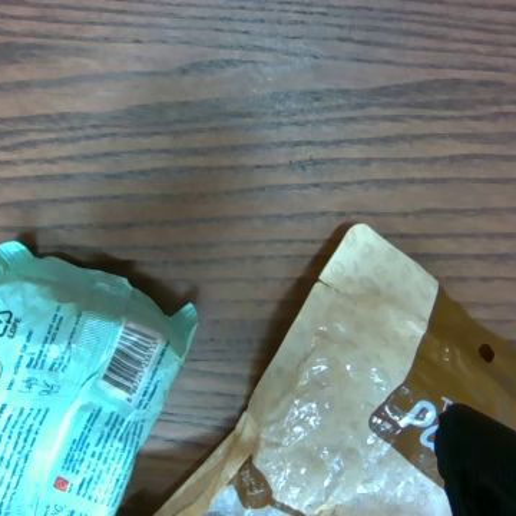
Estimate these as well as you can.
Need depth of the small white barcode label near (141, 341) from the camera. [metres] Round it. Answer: 0.17 metres
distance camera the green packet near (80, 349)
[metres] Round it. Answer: 0.17 metres
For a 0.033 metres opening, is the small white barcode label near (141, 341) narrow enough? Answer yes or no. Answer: yes
